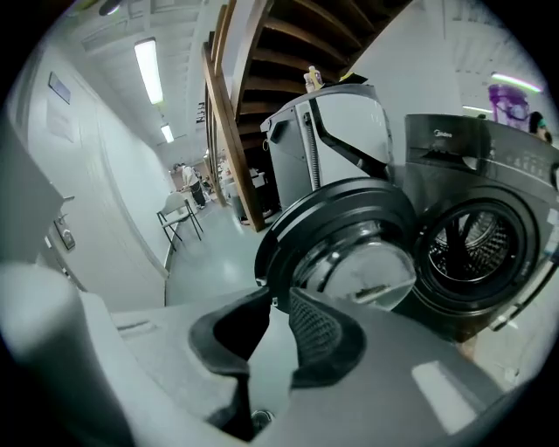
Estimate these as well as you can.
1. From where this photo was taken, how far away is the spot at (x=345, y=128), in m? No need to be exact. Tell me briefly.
Its depth is about 0.5 m.
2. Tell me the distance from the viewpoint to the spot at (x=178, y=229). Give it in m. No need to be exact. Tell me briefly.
The spot at (x=178, y=229) sits about 2.5 m away.
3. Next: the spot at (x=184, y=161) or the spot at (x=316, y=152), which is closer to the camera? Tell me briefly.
The spot at (x=316, y=152) is the nearer one.
